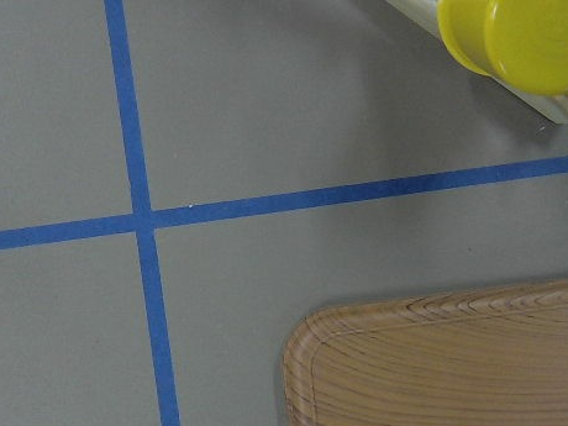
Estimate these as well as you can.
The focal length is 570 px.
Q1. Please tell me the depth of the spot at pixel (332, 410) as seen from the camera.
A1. 0.304 m

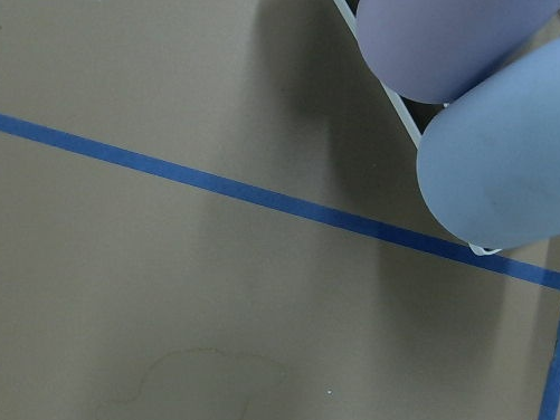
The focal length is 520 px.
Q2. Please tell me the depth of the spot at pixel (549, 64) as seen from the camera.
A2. 0.167 m

